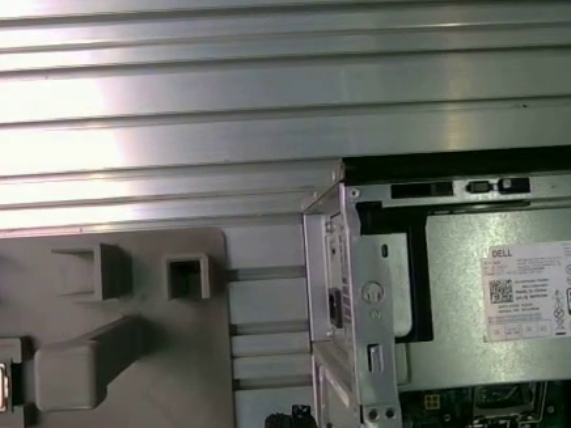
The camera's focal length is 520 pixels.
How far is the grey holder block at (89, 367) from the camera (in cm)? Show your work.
True size ≈ 3.1 cm
Opposite edges: (79, 336), (101, 399)
Apparent size = √((101 − 79)² + (399 − 336)²) = 67 px
Depth = focal length × true size ÷ apparent size = 520 × 3.1 ÷ 67 = 24.1 cm
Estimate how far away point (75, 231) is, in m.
0.384
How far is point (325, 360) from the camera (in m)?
0.312
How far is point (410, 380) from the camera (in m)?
0.224
